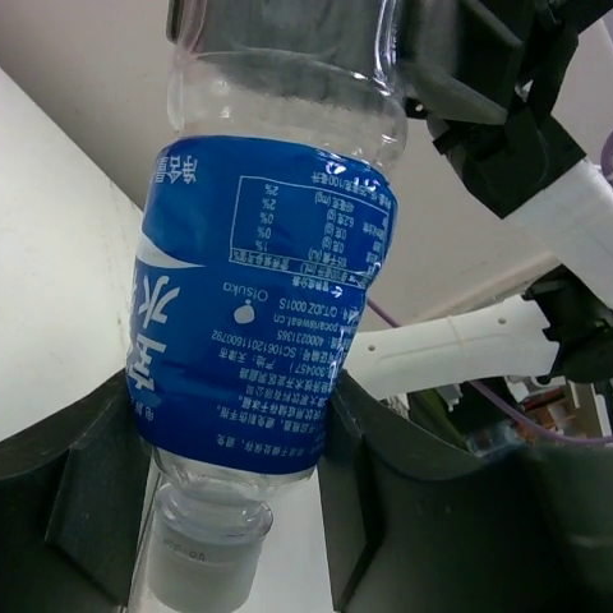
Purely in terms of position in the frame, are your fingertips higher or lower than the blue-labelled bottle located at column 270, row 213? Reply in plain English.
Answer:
The fingertips are lower in the frame.
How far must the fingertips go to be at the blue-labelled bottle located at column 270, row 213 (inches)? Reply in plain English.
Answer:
About 2.5 inches straight-line.
